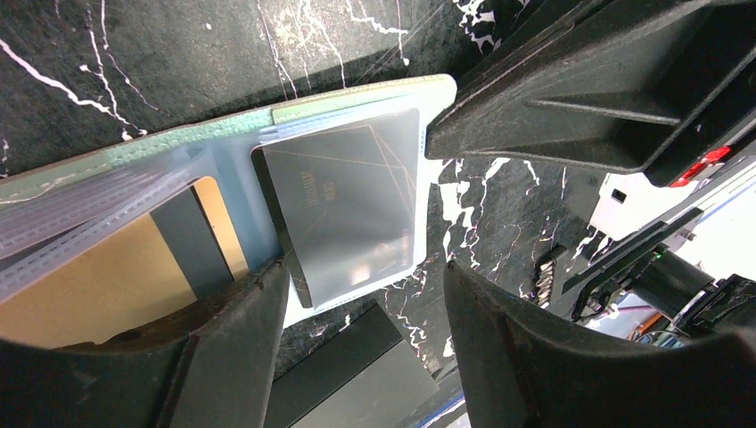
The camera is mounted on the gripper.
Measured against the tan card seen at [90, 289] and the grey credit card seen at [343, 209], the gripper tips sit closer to the grey credit card.
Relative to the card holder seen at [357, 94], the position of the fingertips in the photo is lower.
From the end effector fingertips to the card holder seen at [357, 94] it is 6 centimeters.
